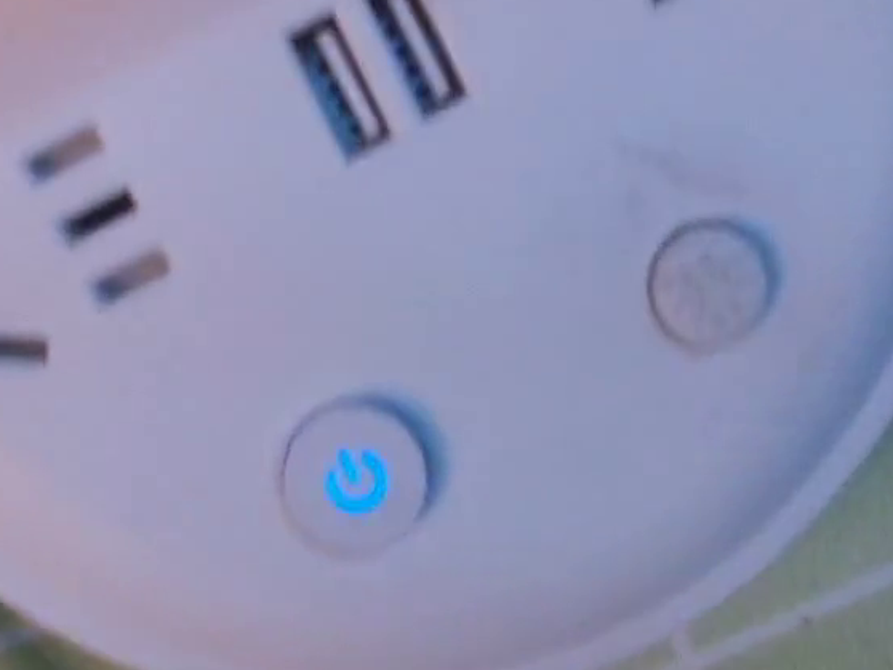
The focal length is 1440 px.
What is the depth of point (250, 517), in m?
0.16
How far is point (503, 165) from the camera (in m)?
0.16
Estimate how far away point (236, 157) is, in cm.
15.2
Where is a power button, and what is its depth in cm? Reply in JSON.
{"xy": [352, 483], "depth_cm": 15.7}
